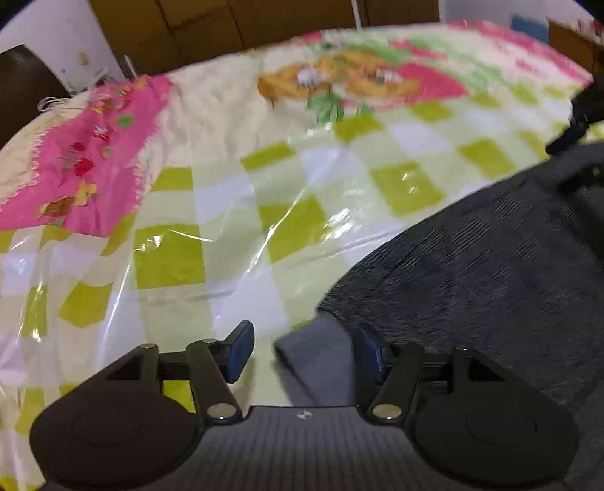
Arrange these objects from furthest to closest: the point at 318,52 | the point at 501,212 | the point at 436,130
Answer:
1. the point at 318,52
2. the point at 436,130
3. the point at 501,212

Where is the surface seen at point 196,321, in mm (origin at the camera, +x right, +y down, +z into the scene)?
(-79, 47, 195)

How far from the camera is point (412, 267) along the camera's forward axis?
0.586 feet

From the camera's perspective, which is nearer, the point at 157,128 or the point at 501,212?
the point at 501,212

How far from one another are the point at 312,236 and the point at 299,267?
2.9 centimetres

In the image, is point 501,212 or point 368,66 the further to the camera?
point 368,66

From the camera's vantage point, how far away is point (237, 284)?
0.700 ft

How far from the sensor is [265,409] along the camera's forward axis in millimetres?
61

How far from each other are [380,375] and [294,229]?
0.539ft

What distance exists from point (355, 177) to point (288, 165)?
0.228ft

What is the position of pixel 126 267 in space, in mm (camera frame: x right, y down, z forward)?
(-132, 6, 180)

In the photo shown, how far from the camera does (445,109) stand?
11.89 inches

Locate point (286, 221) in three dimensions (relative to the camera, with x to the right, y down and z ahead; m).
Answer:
(-0.013, -0.033, 0.239)

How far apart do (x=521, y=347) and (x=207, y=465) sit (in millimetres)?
158

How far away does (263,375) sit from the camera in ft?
0.557

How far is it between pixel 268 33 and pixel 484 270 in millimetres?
2038

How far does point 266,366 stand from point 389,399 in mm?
125

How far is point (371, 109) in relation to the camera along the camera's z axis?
0.329 meters

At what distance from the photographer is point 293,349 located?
6.26 inches

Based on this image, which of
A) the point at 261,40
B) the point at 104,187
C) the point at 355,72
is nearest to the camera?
the point at 104,187

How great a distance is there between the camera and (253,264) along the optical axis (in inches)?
8.72

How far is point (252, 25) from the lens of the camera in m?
1.365

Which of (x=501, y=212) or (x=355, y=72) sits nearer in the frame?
(x=501, y=212)
